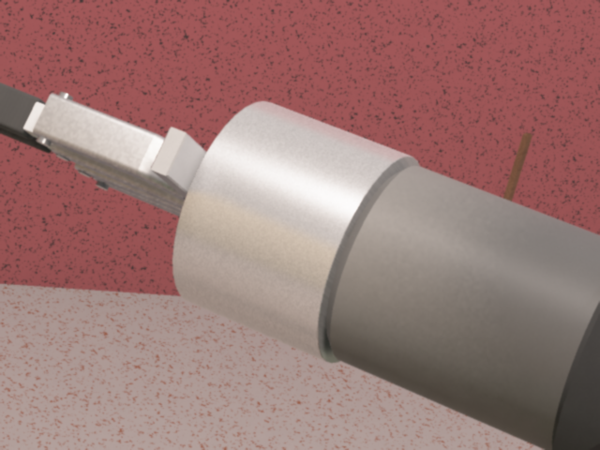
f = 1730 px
- pixel x=304, y=340 depth (from camera): 1.7 feet.
- range pixel x=559, y=216 to pixel x=438, y=243: 9.6 feet.
- depth reading for pixel x=42, y=350: 9.6 feet.
- farther from camera (pixel x=438, y=243 vs pixel x=559, y=216): Pixel x=559, y=216.
- pixel x=527, y=195 depth from viewpoint: 11.0 feet.
- distance from camera to pixel x=125, y=352: 9.8 feet.
- lens-to-pixel x=38, y=288 distance: 10.3 feet.
